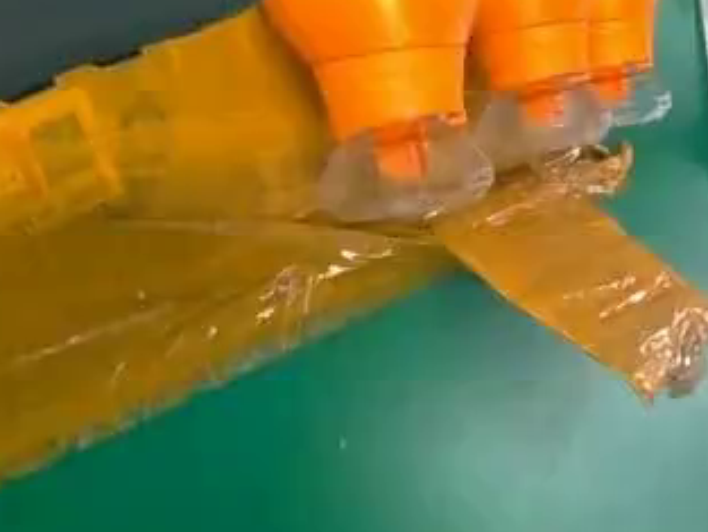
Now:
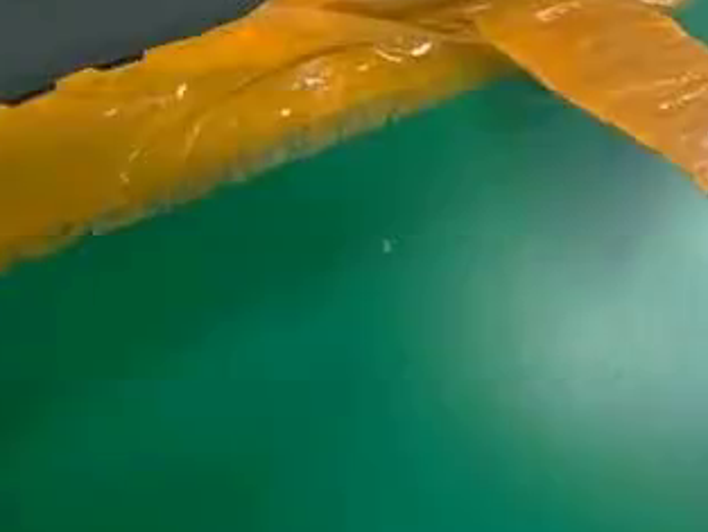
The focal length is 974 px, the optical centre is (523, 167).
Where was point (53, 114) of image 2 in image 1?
[50, 337]
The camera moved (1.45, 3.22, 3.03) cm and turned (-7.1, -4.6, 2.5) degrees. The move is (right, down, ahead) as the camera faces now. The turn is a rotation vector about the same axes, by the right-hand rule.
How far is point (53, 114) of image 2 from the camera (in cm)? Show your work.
Same point in image 1: (50, 337)
Lens distortion: small
Without the rotation = (50, 337) rotated by (7.1, 4.6, -2.5) degrees = (154, 229)
Shift in y = 229 - 114 = 115 px
Pixels from centre = 229 - 167 = 62 px
Depth = (focal length × move down - pixels from centre × move ahead) / shift = (974 × 3.22 - 62 × 3.03) / 115 = (3136.28 - 187.86) / 115 = 2948.42 / 115 = 25.6 cm
